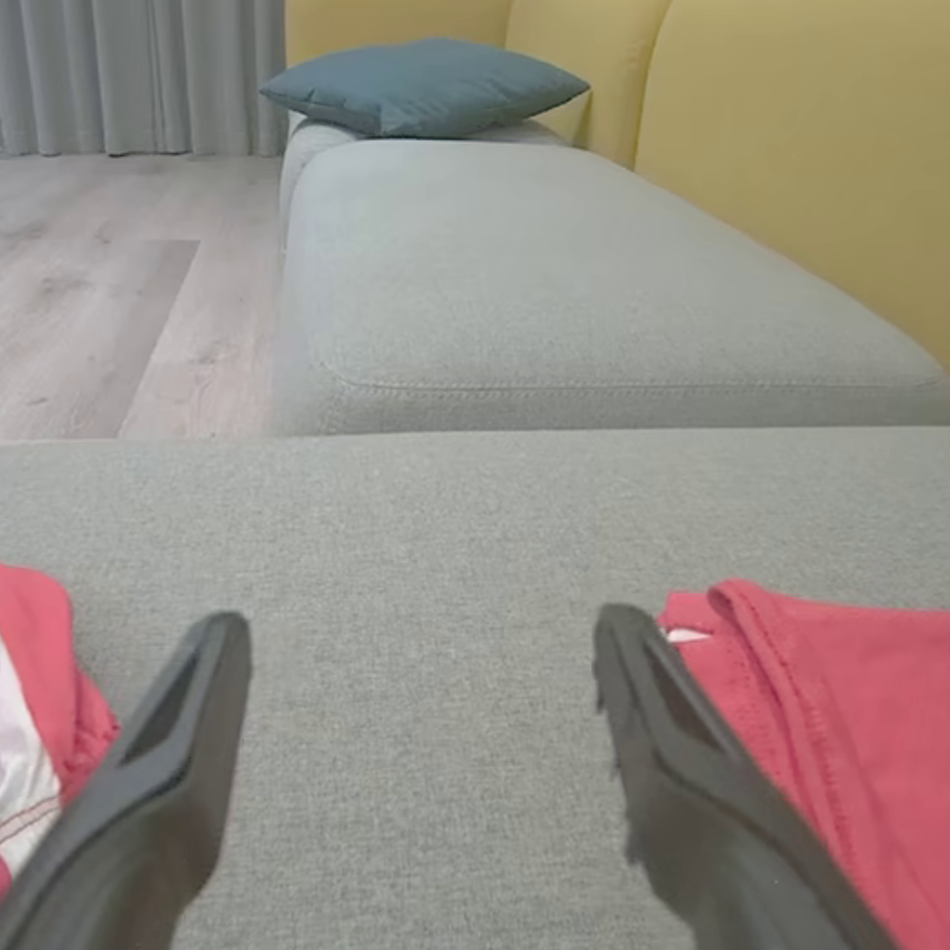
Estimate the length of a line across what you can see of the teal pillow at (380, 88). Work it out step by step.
Actual size ≈ 64.7 cm
Edges: (262, 88), (586, 88)
Size in the image = 586 - 262 = 324 px
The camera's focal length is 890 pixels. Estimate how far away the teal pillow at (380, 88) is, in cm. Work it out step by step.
Distance from the camera = focal length * actual size / size in the image = 890 * 64.7 / 324 = 177.7 cm
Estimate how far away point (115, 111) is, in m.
3.403
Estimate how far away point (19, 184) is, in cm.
291.2
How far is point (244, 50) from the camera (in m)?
3.347
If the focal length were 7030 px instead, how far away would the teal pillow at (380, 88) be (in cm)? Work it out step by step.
Distance from the camera = focal length * actual size / size in the image = 7030 * 64.7 / 324 = 1403.8 cm
